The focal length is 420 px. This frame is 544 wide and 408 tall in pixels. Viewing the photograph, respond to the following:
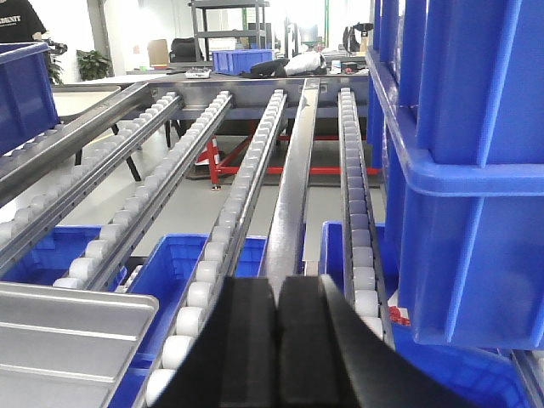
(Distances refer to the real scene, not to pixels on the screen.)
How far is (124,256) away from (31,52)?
0.539 metres

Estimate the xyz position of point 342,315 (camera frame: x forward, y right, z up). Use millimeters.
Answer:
(94, 16, -28)

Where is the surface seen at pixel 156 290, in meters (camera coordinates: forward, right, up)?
(1.182, -0.323, -0.280)

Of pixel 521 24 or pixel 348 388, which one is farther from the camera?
pixel 521 24

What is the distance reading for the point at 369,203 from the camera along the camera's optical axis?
602mm

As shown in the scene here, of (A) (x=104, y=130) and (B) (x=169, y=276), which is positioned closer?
(A) (x=104, y=130)

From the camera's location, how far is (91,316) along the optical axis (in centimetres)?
37.3

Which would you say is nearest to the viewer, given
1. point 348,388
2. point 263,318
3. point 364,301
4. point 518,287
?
point 348,388

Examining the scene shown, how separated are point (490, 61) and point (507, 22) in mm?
22

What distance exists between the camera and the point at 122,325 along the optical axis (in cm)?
36.0

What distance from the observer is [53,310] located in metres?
0.383

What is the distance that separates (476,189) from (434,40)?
10.2 cm

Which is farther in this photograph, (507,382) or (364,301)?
(507,382)

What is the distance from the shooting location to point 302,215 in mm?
535

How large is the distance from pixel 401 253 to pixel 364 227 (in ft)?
0.326

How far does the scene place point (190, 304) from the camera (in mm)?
393

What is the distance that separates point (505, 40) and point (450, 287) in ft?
0.582

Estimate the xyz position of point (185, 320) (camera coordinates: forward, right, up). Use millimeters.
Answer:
(361, -74, -112)

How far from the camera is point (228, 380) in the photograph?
74 mm

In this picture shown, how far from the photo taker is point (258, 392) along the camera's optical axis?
72 mm

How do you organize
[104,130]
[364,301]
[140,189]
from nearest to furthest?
[364,301], [140,189], [104,130]

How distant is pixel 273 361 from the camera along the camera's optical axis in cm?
8.1

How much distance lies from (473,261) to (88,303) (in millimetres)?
328
